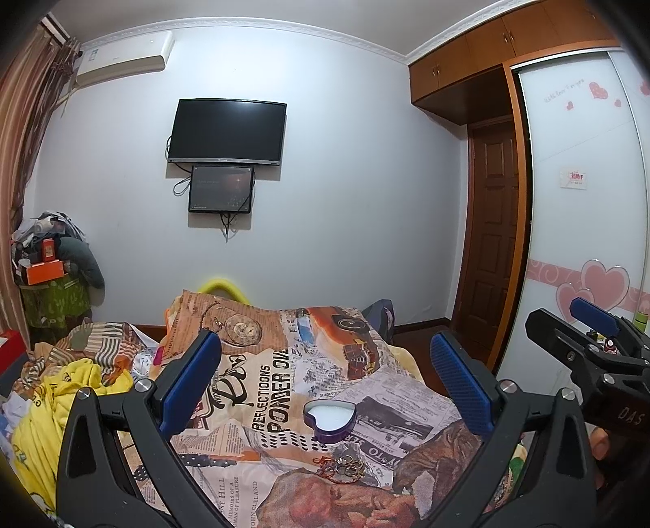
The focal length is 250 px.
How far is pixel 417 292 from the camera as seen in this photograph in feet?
6.941

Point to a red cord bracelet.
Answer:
(343, 467)

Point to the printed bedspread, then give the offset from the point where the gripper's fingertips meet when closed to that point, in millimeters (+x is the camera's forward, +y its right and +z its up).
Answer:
(260, 386), offset (360, -144, -241)

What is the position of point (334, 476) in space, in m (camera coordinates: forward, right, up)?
(0.271, 0.012, -0.322)

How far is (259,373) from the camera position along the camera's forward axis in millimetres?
527

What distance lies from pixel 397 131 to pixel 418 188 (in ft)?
1.651

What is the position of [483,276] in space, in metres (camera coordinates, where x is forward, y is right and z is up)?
(1.884, 1.385, -0.132)

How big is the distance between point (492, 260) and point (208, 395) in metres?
2.172

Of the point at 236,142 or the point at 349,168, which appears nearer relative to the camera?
the point at 236,142

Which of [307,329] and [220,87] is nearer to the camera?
[307,329]

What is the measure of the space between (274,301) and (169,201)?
97.8 cm

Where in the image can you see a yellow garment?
(53,410)

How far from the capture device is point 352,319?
39.77 inches

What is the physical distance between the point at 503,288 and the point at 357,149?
1.609 metres

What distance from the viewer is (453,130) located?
6.478 feet

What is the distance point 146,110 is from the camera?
1.121m

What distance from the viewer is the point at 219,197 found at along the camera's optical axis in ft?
4.491

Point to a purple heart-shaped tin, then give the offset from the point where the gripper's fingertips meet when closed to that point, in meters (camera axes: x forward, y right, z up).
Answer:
[330,419], offset (0.262, 0.008, -0.254)

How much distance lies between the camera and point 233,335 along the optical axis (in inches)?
28.80

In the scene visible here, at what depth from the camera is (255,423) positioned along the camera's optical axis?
0.366 meters

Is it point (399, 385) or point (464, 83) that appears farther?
point (464, 83)
